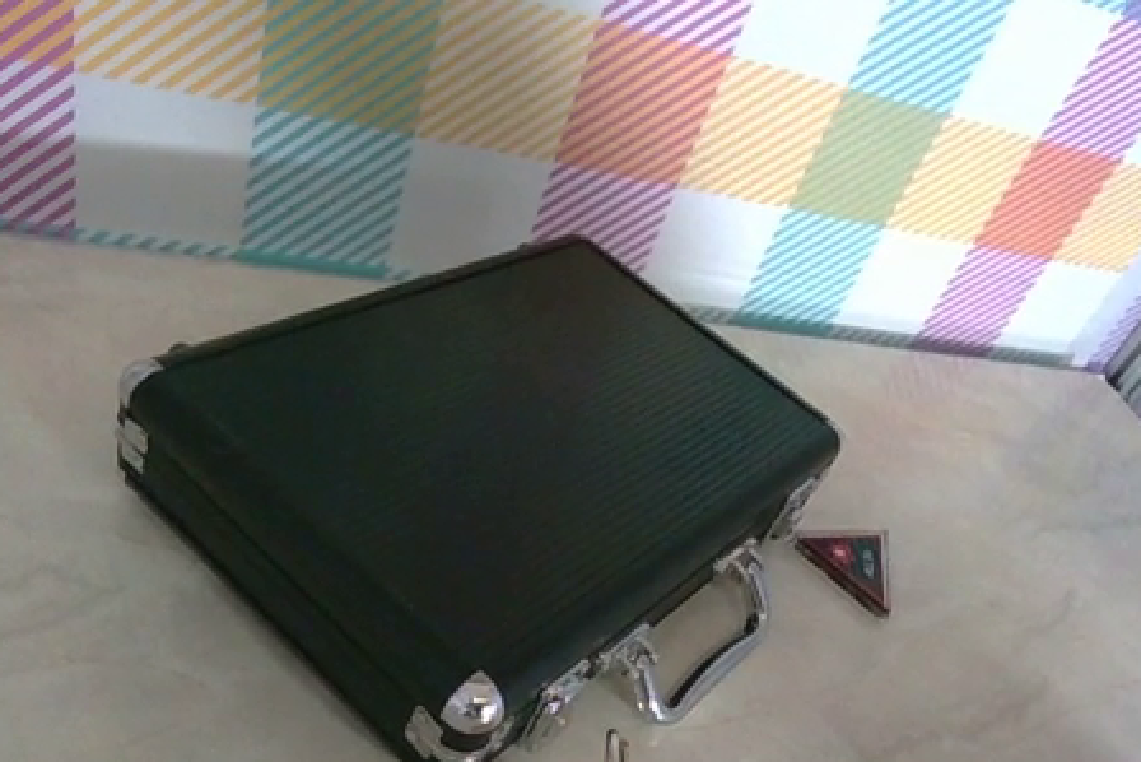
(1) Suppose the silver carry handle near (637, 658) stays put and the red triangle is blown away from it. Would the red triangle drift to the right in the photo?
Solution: yes
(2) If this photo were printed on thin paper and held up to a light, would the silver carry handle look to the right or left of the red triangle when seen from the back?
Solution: right
